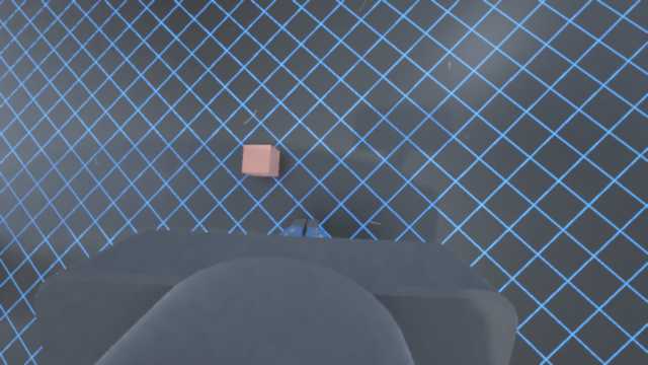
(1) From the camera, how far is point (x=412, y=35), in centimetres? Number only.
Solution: 19.1
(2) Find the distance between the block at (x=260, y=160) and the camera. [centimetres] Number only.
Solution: 17.5
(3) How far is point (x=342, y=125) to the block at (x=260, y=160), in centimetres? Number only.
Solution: 7.3
